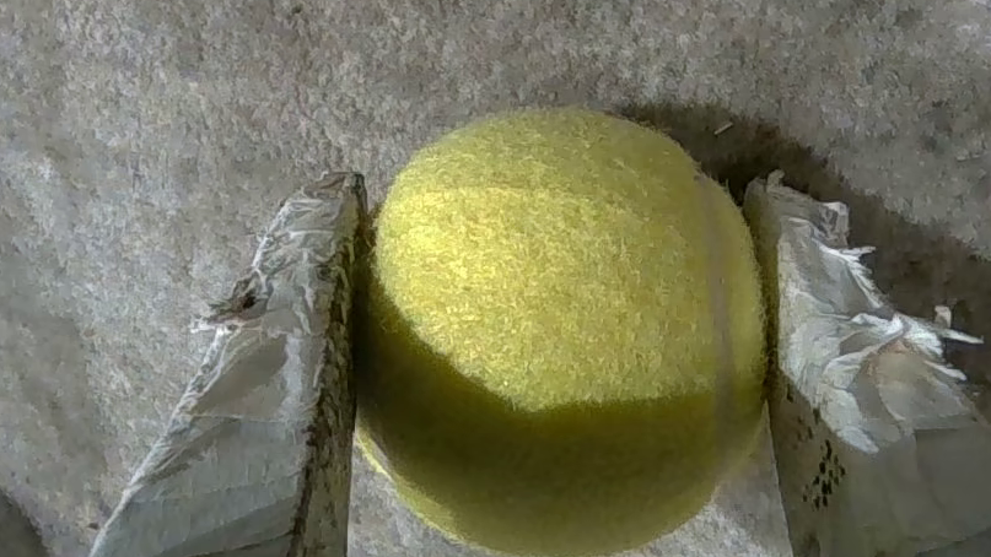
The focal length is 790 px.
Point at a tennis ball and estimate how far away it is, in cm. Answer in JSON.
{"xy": [559, 331], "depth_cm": 9.8}
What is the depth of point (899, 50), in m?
0.112
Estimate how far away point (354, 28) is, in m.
0.155
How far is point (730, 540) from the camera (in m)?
0.154
